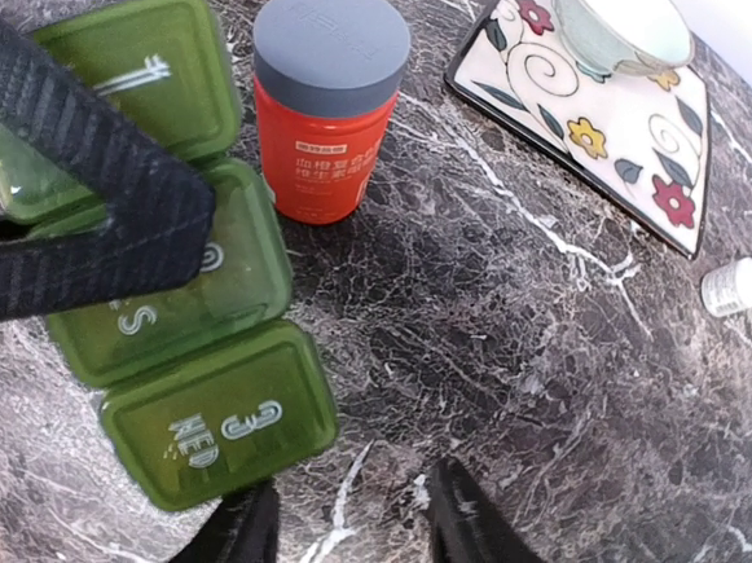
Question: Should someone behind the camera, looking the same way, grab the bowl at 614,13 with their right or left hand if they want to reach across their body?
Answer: left

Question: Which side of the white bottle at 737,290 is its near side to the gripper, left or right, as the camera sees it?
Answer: left

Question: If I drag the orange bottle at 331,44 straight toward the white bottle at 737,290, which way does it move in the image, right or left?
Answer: right

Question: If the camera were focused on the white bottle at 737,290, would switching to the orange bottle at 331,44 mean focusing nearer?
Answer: yes

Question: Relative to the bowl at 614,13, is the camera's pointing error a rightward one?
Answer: no

